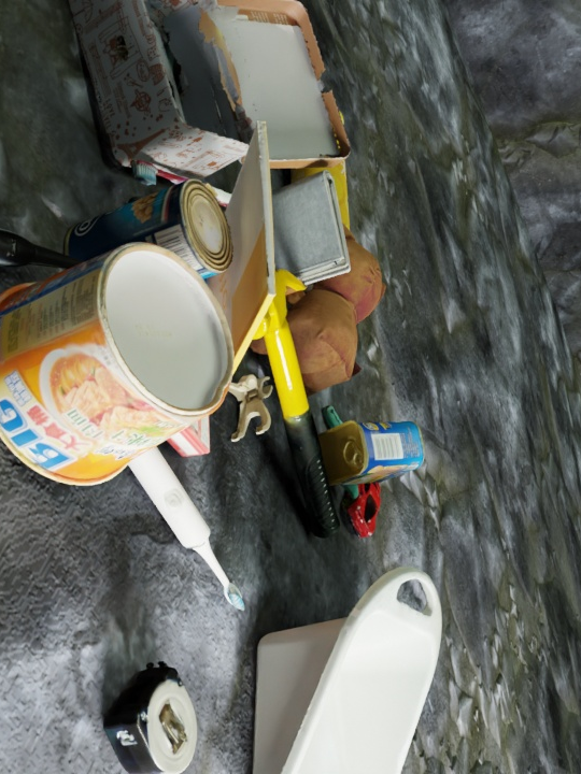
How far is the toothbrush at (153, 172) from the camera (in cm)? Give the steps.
Opposite edges: (132, 169), (229, 201)
True size across the view ≈ 9.3 cm
Size in pixels = sqrt((229 - 132)^2 + (201 - 169)^2) = 102 px
Focal length ≈ 990 px
Distance from the camera = focal length * true size / size in pixels = 990 * 9.3 / 102 = 90.3 cm
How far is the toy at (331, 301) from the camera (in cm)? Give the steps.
Opposite edges: (357, 242), (309, 394)
True size across the view ≈ 17.2 cm
Size in pixels = sqrt((357 - 309)^2 + (394 - 242)^2) = 159 px
Distance from the camera = focal length * true size / size in pixels = 990 * 17.2 / 159 = 107.1 cm
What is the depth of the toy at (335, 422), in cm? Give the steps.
Opposite edges: (329, 405), (355, 498)
True size across the view ≈ 11.1 cm
Size in pixels = sqrt((355 - 329)^2 + (498 - 405)^2) = 97 px
Distance from the camera = focal length * true size / size in pixels = 990 * 11.1 / 97 = 113.3 cm
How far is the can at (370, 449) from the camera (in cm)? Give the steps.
Opposite edges: (321, 456), (422, 439)
True size across the view ≈ 10.8 cm
Size in pixels = sqrt((422 - 321)^2 + (456 - 439)^2) = 102 px
Distance from the camera = focal length * true size / size in pixels = 990 * 10.8 / 102 = 104.8 cm
